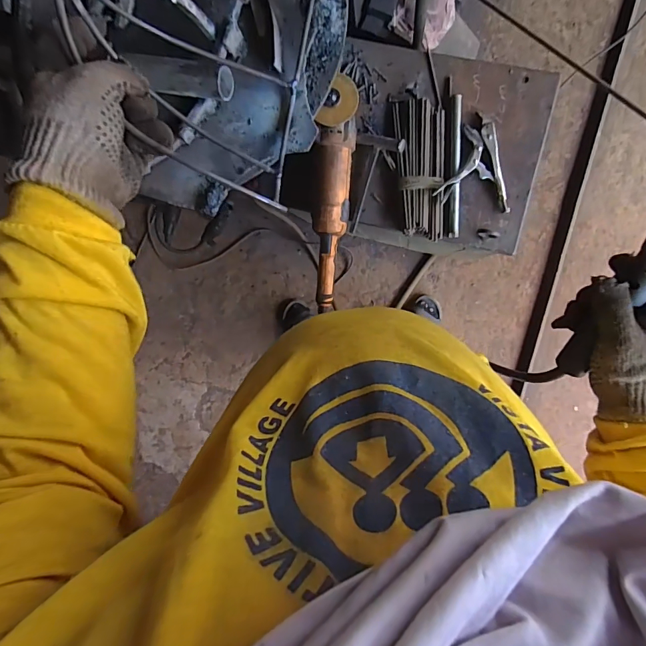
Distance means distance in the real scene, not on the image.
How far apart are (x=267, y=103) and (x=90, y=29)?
0.167 meters

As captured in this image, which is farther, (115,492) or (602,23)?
(602,23)

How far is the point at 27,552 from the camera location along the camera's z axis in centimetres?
21.3

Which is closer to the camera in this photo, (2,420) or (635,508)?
(635,508)

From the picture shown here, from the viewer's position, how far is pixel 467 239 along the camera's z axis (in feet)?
2.328

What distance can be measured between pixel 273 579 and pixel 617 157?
4.688 ft

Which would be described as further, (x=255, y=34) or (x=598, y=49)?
(x=598, y=49)

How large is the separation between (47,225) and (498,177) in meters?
0.659

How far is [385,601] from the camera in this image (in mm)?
126

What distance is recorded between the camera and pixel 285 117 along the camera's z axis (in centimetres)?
42.6

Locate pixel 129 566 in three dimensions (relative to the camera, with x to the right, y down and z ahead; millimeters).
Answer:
(-83, 106, 192)

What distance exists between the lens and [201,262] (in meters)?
1.312

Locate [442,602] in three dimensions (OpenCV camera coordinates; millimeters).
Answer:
(37, 85, 125)

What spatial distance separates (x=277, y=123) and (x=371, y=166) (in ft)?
1.091

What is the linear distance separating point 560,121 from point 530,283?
1.588 feet

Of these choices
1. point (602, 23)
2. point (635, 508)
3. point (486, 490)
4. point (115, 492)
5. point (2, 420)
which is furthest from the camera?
point (602, 23)

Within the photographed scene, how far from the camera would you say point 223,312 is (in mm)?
1360

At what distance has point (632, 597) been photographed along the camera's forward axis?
141mm

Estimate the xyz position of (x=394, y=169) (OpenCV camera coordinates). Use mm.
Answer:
(132, -278, 709)

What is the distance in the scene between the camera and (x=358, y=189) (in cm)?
74.2

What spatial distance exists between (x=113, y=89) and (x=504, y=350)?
1.201 meters

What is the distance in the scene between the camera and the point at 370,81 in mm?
711

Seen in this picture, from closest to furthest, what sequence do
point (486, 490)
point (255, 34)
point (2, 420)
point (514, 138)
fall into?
point (486, 490) < point (2, 420) < point (255, 34) < point (514, 138)
